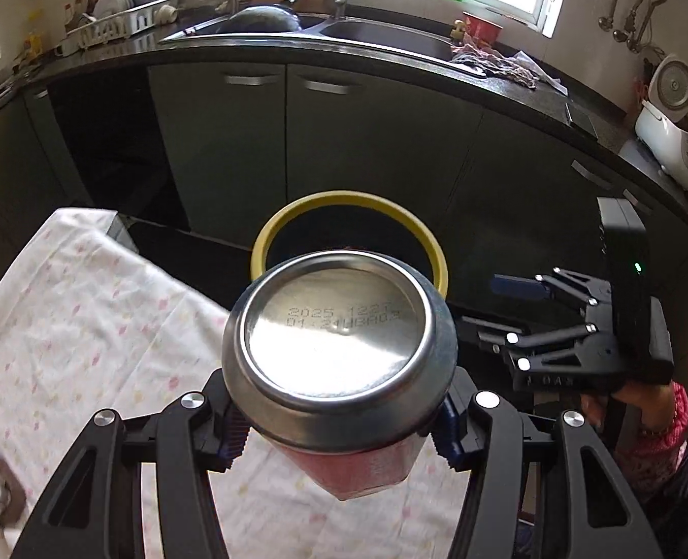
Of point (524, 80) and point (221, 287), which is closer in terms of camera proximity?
point (524, 80)

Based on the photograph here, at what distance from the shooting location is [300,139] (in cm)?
65.9

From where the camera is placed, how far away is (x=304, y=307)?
0.086 meters

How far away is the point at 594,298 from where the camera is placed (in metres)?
0.192

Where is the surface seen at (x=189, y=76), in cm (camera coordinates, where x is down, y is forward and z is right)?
(-47.1, 55.1, -36.1)

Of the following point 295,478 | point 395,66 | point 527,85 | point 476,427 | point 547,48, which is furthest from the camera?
point 547,48

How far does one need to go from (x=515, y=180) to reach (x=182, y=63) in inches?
31.83

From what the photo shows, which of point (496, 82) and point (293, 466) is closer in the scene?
point (293, 466)

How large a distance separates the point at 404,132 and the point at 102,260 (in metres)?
0.579

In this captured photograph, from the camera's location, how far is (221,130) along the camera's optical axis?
673 mm

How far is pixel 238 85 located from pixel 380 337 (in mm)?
695

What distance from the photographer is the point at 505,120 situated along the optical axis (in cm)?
49.3

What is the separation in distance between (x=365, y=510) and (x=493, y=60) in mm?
899

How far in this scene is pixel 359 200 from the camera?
0.421 metres

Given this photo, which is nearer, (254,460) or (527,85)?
(254,460)

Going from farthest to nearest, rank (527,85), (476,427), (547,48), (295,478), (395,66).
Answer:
(547,48)
(527,85)
(395,66)
(295,478)
(476,427)

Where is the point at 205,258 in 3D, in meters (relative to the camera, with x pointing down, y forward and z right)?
(-0.075, 1.066, -0.509)

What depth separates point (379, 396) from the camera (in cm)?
6.6

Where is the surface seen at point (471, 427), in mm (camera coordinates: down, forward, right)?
(41, 74, 35)

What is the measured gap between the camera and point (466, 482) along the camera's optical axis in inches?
7.68

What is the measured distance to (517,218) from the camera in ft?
2.225

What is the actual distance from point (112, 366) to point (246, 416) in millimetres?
224

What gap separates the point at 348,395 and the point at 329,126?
0.652 metres
